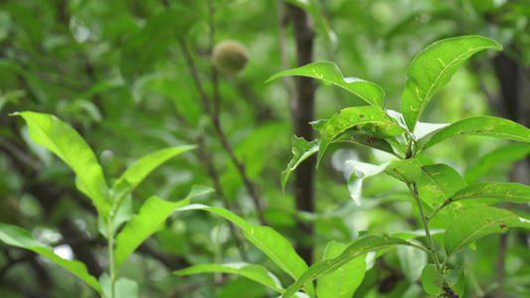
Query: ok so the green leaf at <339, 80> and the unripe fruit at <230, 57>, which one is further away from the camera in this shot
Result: the unripe fruit
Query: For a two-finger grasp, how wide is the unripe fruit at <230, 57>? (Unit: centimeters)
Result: roughly 3.1 centimeters
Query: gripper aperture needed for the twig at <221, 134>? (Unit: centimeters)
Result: roughly 0.5 centimeters
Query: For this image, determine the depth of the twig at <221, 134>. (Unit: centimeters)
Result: roughly 64.1 centimeters
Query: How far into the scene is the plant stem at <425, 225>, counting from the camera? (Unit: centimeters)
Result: roughly 39.4 centimeters
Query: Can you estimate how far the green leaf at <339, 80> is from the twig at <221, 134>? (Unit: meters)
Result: roughly 0.261 meters
